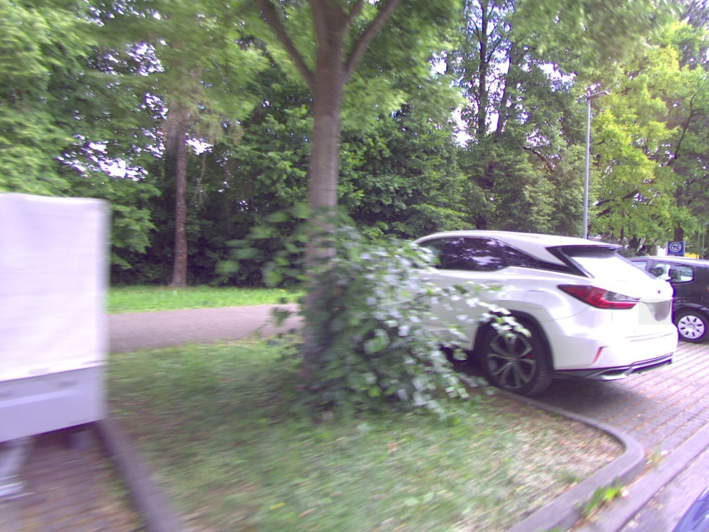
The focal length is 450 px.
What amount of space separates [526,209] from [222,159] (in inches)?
488

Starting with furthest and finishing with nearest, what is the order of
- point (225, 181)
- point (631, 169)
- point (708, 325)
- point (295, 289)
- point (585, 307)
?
point (631, 169) → point (225, 181) → point (708, 325) → point (585, 307) → point (295, 289)

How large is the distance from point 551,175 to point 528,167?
6.40 feet

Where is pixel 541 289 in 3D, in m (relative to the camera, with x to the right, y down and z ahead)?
(1.83, 0.22, 4.35)

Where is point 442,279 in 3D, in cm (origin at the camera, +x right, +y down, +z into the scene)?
(106, 16, 537)

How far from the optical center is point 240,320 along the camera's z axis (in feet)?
25.2

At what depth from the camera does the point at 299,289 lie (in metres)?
3.61

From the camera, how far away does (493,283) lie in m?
4.57

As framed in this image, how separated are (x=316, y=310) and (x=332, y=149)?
4.64ft

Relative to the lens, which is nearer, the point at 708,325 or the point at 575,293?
the point at 575,293

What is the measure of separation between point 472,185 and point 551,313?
14.4m

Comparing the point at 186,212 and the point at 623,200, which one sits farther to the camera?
the point at 623,200

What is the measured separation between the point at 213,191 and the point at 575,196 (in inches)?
566

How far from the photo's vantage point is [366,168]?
15356 mm

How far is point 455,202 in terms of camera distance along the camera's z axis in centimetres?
1605

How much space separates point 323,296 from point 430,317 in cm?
208

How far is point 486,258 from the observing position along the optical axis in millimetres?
5010

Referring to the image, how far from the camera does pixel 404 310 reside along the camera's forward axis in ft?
13.0

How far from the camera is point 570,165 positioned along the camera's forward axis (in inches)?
693

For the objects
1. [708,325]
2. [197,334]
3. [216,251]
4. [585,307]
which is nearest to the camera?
[585,307]

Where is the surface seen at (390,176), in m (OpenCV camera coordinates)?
(1.23, -2.97, 15.40)

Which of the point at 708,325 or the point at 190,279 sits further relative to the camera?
the point at 190,279

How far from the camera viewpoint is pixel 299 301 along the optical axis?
3622 mm
